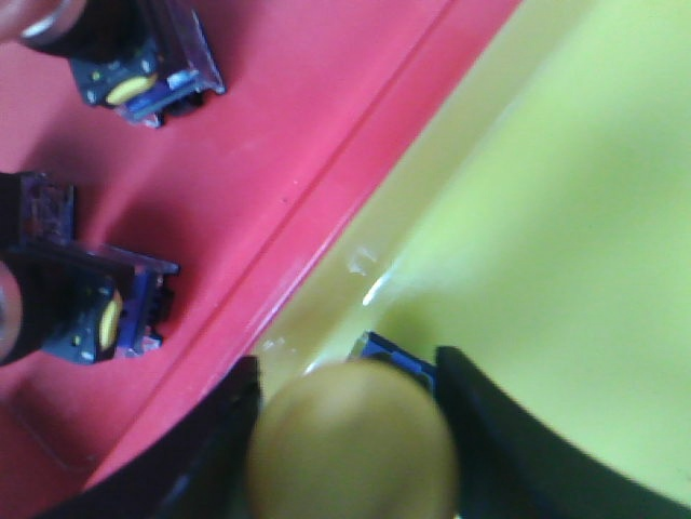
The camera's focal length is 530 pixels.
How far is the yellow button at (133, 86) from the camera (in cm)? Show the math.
True span ≈ 1.6 cm
Edge pixels: (107, 101), (155, 74)
Apparent span = √((155 - 107)² + (101 - 74)²) = 55 px
Distance from the camera = focal length · true span / apparent span = 530 · 1.6 / 55 = 15.4 cm
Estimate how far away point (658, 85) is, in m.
0.153
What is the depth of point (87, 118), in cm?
19.2
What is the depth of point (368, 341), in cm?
15.6
